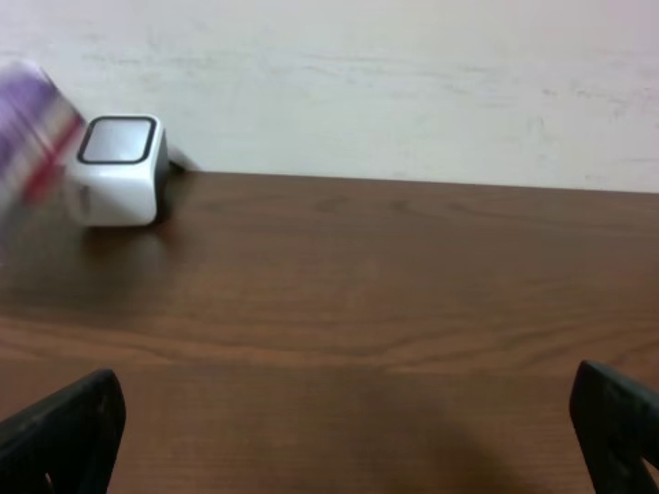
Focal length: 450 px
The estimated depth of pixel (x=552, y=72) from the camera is 54.0 cm.
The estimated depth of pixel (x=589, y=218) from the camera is 55.0 cm.
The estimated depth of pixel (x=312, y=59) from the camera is 53.1 cm.
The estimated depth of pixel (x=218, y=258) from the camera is 43.8 cm.
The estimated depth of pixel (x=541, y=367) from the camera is 33.2 cm.
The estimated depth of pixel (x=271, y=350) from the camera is 33.5 cm.
